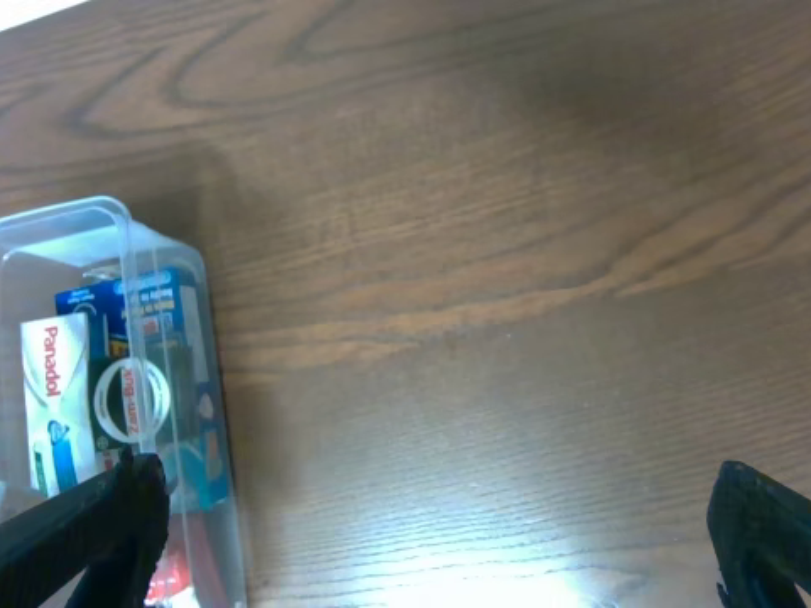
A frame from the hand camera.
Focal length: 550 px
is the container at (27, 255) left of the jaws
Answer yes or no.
yes
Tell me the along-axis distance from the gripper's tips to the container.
approximately 11.3 inches
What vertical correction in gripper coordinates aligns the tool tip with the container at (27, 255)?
down 2.3 inches
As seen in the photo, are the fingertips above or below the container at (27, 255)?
below
